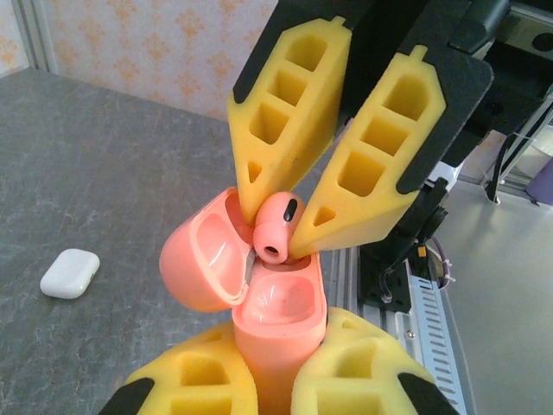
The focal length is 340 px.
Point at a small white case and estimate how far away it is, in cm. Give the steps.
Location: (66, 280)
Endpoints: (55, 296), (85, 250)
Size in pixels = sqrt((85 - 55)^2 + (296 - 250)^2) = 55 px
Actual size: about 5.7 cm
Depth = focal length * actual size / size in pixels = 340 * 5.7 / 55 = 35.2 cm
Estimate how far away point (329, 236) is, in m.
0.096
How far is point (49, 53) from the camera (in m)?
0.746
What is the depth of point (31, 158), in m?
0.514
